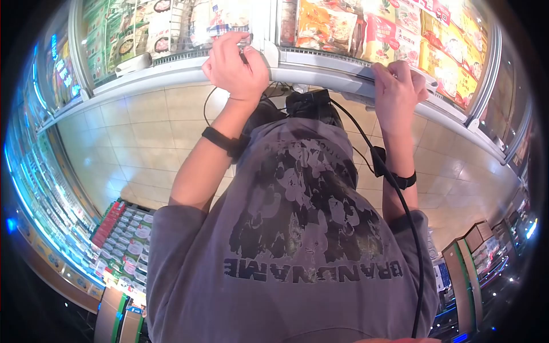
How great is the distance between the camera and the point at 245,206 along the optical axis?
0.24 meters

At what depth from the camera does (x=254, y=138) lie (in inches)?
19.07

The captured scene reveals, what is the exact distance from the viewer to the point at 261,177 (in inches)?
11.27

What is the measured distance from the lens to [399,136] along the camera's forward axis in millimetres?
239

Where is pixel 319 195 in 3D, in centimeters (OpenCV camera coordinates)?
(7.6, 3.7, 28.1)

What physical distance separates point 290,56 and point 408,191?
0.34 meters

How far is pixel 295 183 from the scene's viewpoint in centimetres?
28.0

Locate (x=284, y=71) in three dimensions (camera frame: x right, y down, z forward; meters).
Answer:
(0.020, -0.182, 0.274)

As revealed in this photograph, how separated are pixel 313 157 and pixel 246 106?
0.569 ft

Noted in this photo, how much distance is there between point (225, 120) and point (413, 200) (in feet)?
1.29

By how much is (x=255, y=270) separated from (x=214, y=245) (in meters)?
0.07

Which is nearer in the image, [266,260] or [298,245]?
[266,260]

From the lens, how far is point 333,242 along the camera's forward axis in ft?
0.67

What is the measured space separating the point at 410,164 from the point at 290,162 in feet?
0.76

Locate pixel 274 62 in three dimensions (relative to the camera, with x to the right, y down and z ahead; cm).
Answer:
(0.2, -19.4, 26.5)

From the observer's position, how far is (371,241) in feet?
0.67

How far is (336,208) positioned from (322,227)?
0.05 metres

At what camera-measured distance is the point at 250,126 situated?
52.9 cm

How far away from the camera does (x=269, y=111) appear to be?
22.79 inches
